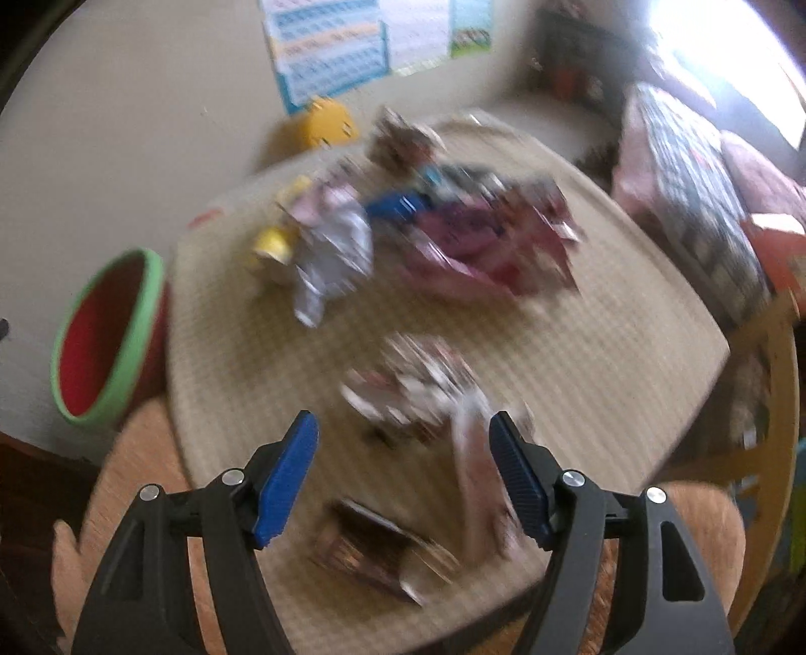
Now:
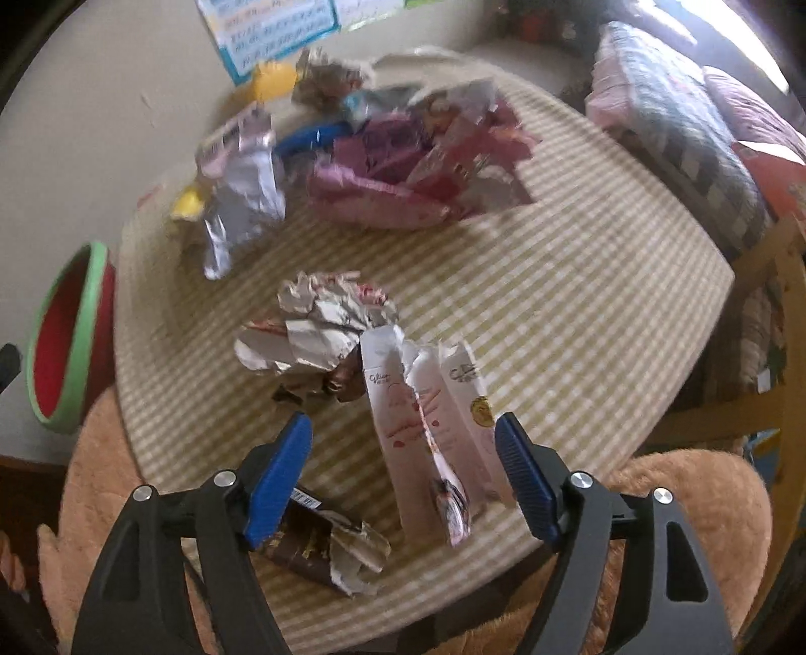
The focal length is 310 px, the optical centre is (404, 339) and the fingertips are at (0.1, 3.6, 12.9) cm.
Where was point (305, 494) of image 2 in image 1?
[384, 518]
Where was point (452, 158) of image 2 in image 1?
[520, 249]
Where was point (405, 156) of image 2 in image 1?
[482, 241]
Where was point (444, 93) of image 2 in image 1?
[516, 186]
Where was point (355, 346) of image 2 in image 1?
[453, 405]
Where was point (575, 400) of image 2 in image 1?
[596, 452]
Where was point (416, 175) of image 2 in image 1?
[490, 260]
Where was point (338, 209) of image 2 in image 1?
[429, 283]
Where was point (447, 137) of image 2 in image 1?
[517, 229]
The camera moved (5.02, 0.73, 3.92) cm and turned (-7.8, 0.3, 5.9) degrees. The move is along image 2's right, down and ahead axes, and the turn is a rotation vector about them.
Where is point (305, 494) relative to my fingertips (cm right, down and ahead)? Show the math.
In image 1: (384, 518)
Lens distortion: too large to triangulate
Depth by eye ≈ 14.6 cm
Right of the camera ≈ -5.3 cm
Down from the camera ≈ 8.3 cm
Offset = (right, down, depth) − fingertips = (-5.3, 8.3, 14.6) − (0.1, 3.6, 12.9) = (-5.4, 4.7, 1.7) cm
Between the fingers? no
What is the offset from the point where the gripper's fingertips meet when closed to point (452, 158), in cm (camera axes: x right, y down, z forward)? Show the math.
In image 1: (520, 249)
Lens distortion: too large to triangulate
Depth by eye ≈ 17.4 cm
Right of the camera ≈ 3.1 cm
Down from the camera ≈ -11.6 cm
Offset = (right, down, depth) − fingertips = (3.1, -11.6, 17.4) − (0.1, 3.6, 12.9) = (3.0, -15.2, 4.5) cm
Between the fingers? no
